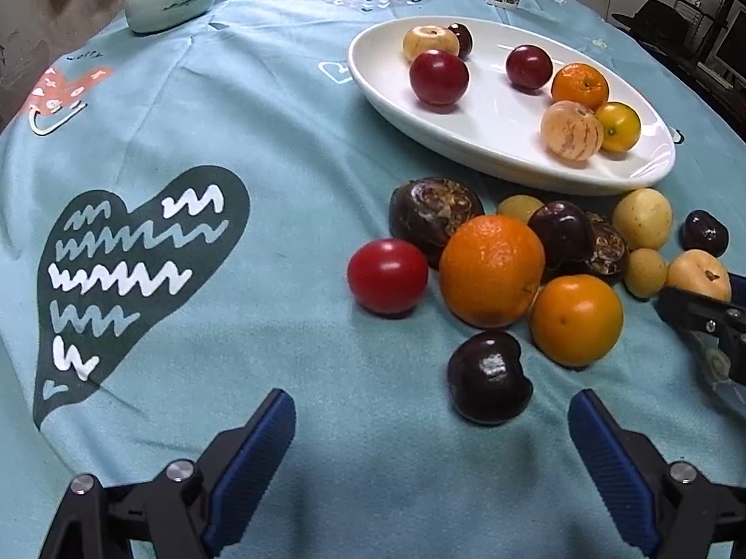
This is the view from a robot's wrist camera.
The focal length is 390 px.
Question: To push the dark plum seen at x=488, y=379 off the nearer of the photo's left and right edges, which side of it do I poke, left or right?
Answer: left

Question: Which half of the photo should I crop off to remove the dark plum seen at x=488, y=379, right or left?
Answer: right

